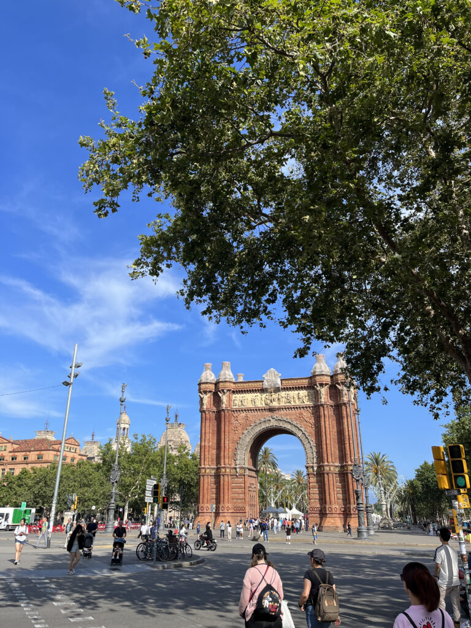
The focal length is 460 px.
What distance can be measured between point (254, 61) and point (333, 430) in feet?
126

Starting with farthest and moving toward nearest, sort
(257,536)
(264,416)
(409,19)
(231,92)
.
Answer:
(264,416) > (257,536) > (231,92) > (409,19)

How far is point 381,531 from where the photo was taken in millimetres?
49219

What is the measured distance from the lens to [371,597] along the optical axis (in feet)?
34.9

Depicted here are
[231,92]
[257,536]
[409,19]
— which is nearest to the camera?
[409,19]

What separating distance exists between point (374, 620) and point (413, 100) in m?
9.90

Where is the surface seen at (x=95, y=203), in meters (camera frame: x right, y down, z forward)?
(-3.02, -2.38, 9.91)

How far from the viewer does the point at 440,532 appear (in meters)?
7.51

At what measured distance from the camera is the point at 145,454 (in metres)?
59.6

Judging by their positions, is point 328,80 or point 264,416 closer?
point 328,80

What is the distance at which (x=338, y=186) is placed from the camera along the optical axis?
943 centimetres

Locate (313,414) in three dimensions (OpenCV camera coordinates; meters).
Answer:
(7.34, 9.54, 43.28)

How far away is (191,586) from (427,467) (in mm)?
67482

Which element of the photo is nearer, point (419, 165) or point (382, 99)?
point (382, 99)

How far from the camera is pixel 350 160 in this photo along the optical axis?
9.05 metres

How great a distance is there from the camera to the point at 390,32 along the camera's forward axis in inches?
269

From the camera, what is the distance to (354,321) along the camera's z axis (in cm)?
1236

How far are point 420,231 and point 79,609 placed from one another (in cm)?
1109

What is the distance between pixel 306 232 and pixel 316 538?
28.5m

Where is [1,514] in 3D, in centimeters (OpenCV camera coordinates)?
(-2426, 2076, 4747)

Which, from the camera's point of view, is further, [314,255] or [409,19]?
[314,255]

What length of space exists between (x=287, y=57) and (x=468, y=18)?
2829mm

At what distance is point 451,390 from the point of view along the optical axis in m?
15.6
